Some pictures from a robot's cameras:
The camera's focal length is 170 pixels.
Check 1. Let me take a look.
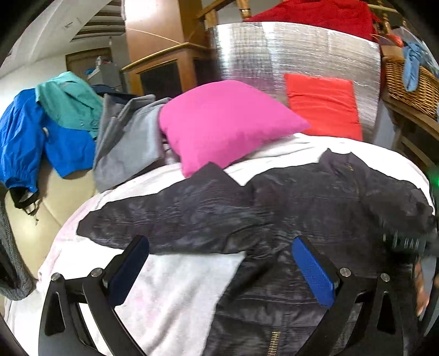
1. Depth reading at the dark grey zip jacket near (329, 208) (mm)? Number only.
265
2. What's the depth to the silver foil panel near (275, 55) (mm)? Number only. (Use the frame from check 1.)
662
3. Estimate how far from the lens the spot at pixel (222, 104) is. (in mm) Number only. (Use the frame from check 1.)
438
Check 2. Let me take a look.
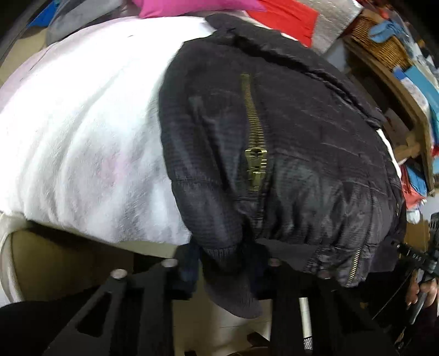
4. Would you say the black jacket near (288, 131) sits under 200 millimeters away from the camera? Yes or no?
Yes.
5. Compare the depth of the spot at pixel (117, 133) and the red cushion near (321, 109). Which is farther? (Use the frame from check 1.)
red cushion near (321, 109)
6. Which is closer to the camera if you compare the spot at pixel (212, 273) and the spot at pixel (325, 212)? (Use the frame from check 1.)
spot at pixel (212, 273)
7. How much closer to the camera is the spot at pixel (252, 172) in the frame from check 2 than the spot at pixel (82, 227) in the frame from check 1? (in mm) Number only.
213
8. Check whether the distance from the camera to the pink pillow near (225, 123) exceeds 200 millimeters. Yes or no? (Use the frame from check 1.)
Yes.
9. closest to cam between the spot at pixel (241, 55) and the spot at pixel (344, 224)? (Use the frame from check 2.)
spot at pixel (344, 224)
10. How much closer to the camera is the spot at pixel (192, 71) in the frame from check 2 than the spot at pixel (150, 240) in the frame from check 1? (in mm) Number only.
154
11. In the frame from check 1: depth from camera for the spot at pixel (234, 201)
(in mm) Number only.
256
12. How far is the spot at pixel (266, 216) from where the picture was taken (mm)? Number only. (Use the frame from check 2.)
106
